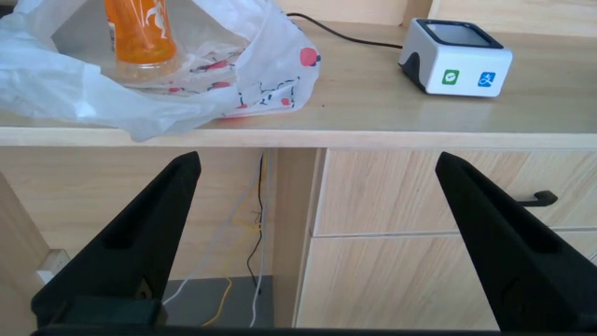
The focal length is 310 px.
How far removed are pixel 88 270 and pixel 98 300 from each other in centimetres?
1.1

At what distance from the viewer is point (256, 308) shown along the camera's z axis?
103.6 cm

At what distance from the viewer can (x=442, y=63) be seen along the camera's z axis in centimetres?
34.4

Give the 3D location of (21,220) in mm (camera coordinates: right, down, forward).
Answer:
(-775, 135, 862)

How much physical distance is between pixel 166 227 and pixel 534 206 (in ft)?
1.46

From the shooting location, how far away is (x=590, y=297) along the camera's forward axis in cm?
6.6

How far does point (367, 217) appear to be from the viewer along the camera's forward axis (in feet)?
1.23

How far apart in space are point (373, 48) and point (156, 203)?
452mm

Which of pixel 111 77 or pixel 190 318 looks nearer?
pixel 111 77

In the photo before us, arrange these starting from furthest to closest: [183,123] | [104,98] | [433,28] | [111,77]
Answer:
[433,28] → [111,77] → [183,123] → [104,98]

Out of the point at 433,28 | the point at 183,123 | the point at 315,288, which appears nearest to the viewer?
the point at 183,123

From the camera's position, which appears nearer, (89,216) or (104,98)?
(104,98)

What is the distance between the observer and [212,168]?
0.82 m

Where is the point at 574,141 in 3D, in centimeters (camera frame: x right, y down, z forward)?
(30.8, -3.5, 32.8)

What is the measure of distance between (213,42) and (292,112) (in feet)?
0.63

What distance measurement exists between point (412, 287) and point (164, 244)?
49.4 cm

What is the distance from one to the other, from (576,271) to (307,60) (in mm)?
296

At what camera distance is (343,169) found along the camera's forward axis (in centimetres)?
31.8

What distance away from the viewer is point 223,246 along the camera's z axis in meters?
1.02

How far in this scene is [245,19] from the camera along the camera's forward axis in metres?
0.39

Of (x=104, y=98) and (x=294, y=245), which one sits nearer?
(x=104, y=98)

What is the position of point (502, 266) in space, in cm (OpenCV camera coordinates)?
(6.0, 2.7, 8.6)

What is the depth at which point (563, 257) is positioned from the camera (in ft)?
0.25
